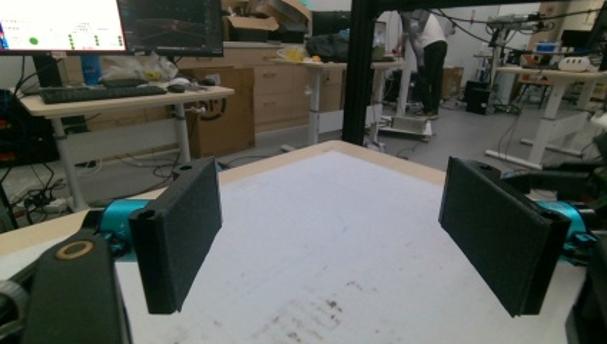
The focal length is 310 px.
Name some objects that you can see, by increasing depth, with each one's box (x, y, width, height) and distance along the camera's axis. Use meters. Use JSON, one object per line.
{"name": "white desk", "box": [0, 142, 584, 202], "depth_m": 0.349}
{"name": "black keyboard", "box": [40, 86, 127, 19], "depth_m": 1.145}
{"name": "computer monitor", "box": [0, 0, 126, 56], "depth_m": 1.268}
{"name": "blue cup", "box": [80, 54, 23, 31], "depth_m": 1.453}
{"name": "white desk", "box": [20, 87, 213, 124], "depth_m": 1.501}
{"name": "computer monitor", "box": [117, 0, 106, 57], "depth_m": 1.567}
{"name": "black bag", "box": [305, 34, 43, 28], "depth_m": 2.209}
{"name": "white desk", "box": [273, 59, 131, 86], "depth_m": 2.279}
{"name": "cardboard box", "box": [180, 67, 75, 91], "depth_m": 2.448}
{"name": "white desk", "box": [485, 67, 122, 102], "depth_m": 2.572}
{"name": "cardboard box", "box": [223, 16, 56, 26], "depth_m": 2.666}
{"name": "cardboard box", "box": [441, 67, 23, 32], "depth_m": 4.583}
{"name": "computer monitor", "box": [561, 30, 29, 19], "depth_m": 4.713}

